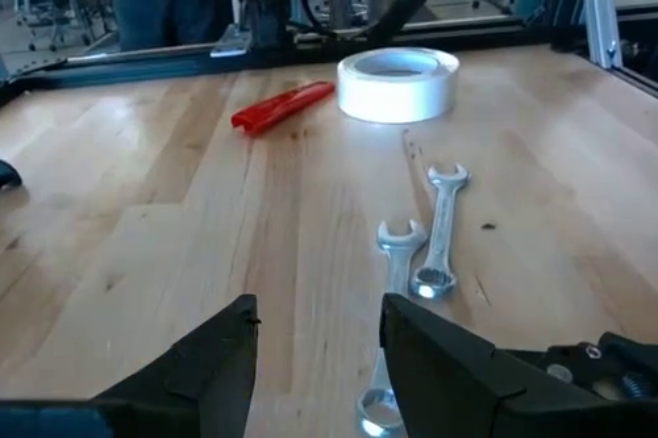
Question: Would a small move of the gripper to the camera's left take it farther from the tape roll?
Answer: yes

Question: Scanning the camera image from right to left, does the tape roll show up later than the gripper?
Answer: no

